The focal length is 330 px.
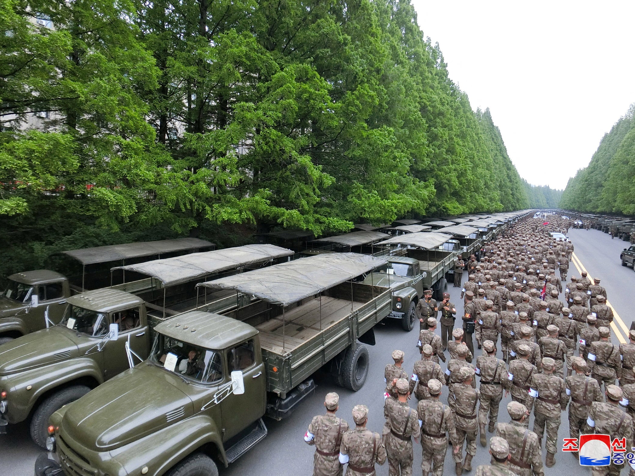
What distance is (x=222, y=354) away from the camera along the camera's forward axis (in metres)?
4.18

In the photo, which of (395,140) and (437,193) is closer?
(395,140)

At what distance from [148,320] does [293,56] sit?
497 inches

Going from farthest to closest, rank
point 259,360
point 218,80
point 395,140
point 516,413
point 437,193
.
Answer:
point 437,193, point 395,140, point 218,80, point 259,360, point 516,413

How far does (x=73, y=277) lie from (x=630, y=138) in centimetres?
6604

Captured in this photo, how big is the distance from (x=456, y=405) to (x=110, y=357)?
557cm

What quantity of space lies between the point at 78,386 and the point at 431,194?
22.5 meters

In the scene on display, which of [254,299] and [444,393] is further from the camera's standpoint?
[254,299]

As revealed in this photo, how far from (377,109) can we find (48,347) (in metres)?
16.0

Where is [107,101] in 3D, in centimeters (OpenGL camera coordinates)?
(-531, 346, -831)

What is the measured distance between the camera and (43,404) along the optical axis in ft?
15.2

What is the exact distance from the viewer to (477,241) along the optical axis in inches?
816

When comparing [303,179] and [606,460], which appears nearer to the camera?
[606,460]

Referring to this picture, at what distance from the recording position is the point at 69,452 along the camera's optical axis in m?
3.40

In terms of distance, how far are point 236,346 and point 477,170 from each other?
140ft

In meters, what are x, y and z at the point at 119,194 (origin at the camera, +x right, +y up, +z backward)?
(-5.38, 1.19, -8.93)

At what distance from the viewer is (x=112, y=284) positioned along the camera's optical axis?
30.0 ft

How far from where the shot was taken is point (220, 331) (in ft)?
14.7

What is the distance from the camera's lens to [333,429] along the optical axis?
3.76m

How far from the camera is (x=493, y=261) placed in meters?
13.5

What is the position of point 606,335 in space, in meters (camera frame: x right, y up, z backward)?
(5.39, -1.82, -5.99)

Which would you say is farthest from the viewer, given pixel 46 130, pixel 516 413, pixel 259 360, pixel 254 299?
pixel 46 130

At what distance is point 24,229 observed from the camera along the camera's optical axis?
1054 centimetres
